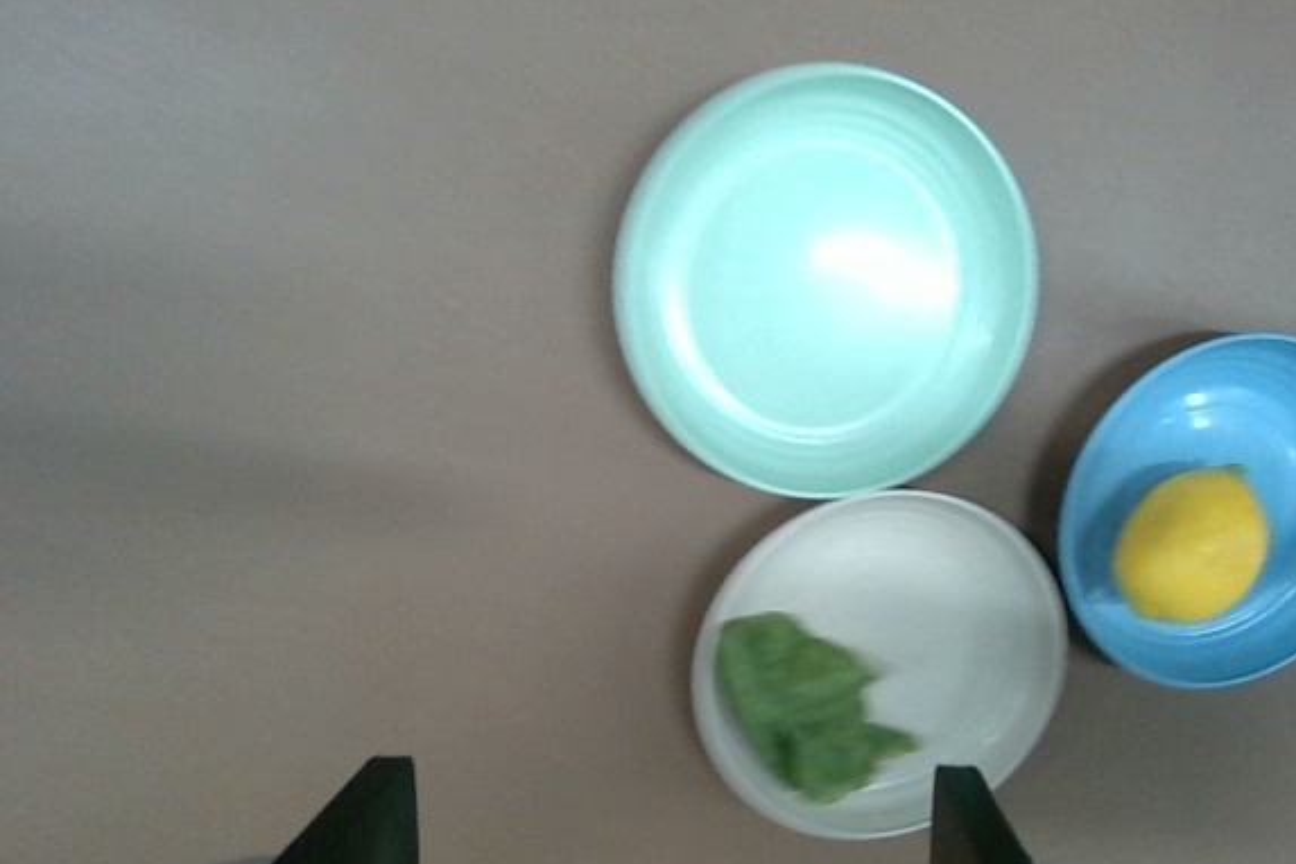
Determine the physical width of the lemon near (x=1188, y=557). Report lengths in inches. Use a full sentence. Edge to edge, the lemon near (x=1188, y=557) spans 3.0 in.
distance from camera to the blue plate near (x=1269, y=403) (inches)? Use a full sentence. The range from the camera to the blue plate near (x=1269, y=403) is 18.1 in.
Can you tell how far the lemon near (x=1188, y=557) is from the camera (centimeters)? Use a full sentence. The camera sees the lemon near (x=1188, y=557) at a depth of 43.0 cm.
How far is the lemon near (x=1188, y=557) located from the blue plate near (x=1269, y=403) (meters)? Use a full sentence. As the crow flies, the lemon near (x=1188, y=557) to the blue plate near (x=1269, y=403) is 0.102 m.
